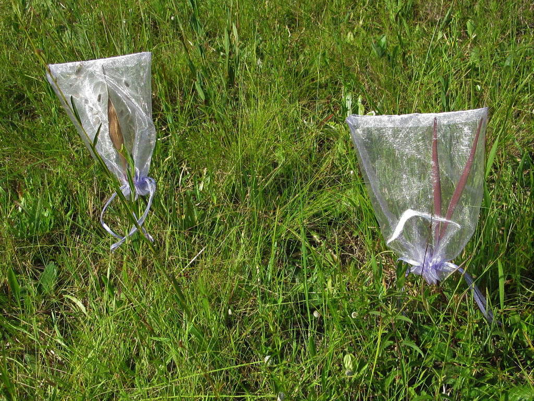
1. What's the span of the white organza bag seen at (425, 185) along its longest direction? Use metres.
0.197 m
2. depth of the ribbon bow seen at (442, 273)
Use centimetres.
67.2 cm
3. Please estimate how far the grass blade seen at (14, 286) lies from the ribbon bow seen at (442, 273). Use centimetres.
42.5 cm
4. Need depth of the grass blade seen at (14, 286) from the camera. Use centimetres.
73.9 cm
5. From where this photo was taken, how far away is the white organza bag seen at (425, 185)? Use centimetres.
65.7 cm
